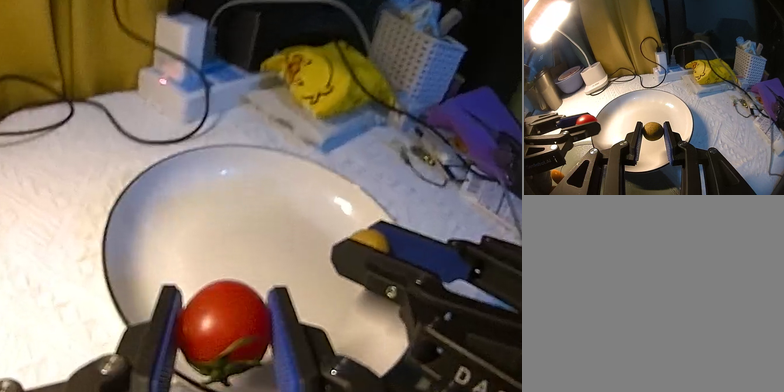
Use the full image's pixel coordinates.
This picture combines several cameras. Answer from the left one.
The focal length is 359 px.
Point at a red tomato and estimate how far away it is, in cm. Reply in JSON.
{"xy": [224, 321], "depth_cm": 9.8}
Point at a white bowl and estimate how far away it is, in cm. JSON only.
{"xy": [166, 206], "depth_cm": 21.3}
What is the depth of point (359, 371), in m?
0.070
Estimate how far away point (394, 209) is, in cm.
27.5
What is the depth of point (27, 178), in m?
0.229
